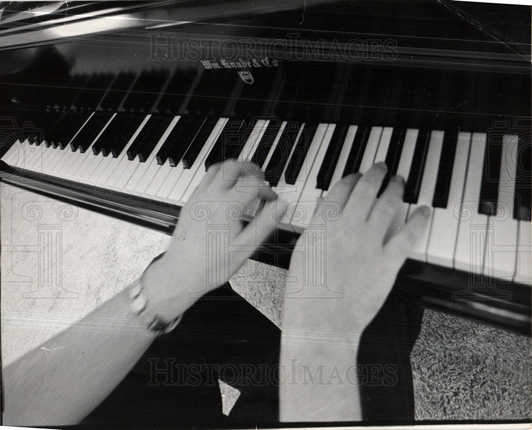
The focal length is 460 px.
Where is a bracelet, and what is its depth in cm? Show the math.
Pixel: (141, 307)
Edge pixels: (129, 289), (169, 332)
Size in pixels = √((169 − 129)² + (332 − 289)²) = 59 px
Actual size ≈ 5.9 cm
Distance = focal length × actual size / size in pixels = 460 × 5.9 / 59 = 46.0 cm
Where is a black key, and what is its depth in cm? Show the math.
Pixel: (491, 174)
Edge pixels: (487, 214), (495, 133)
Size in pixels = √((495 − 487)² + (214 − 133)²) = 81 px
Actual size ≈ 7.5 cm
Distance = focal length × actual size / size in pixels = 460 × 7.5 / 81 = 42.6 cm
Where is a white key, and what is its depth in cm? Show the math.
Pixel: (503, 218)
Edge pixels: (499, 276), (510, 136)
Size in pixels = √((510 − 499)² + (276 − 136)²) = 140 px
Actual size ≈ 13.0 cm
Distance = focal length × actual size / size in pixels = 460 × 13.0 / 140 = 42.7 cm
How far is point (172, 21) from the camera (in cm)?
42.4
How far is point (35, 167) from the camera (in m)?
0.47
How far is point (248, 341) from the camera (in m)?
0.46
